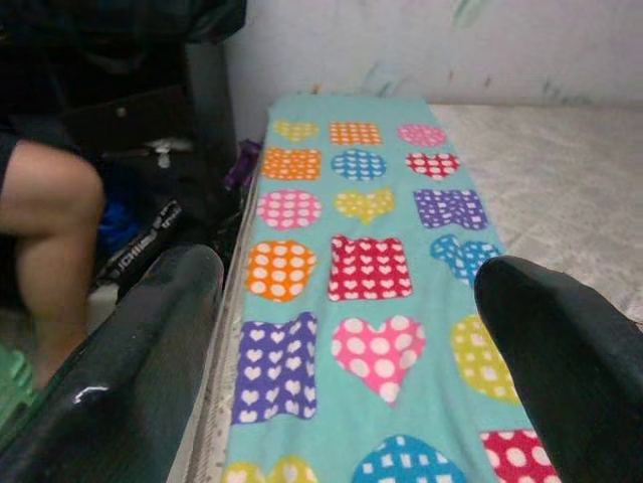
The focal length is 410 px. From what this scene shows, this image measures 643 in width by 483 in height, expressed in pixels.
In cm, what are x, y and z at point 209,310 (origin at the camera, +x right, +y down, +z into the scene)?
(-2.6, 1.6, 9.2)

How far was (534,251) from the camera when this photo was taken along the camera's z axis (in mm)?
726

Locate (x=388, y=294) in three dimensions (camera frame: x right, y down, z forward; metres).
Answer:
(0.099, 0.086, 0.625)

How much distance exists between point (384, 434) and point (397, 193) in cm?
51.6

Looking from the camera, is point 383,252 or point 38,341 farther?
point 38,341

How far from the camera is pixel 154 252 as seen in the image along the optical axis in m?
1.10

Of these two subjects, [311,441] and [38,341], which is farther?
[38,341]

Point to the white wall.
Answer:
(402, 44)

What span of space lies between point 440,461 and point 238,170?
3.076ft

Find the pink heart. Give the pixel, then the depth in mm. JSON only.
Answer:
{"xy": [379, 354], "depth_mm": 540}

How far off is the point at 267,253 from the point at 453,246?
0.33 m

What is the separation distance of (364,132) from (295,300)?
0.62m

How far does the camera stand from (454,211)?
80.7 cm

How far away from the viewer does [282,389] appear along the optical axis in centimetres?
48.5

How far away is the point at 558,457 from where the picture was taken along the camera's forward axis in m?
0.07

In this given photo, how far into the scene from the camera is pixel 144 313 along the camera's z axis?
6.8 cm

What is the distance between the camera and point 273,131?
106.3cm

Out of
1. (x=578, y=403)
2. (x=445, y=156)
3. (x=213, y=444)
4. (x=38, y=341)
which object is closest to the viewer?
(x=578, y=403)

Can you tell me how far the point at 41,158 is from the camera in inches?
26.10
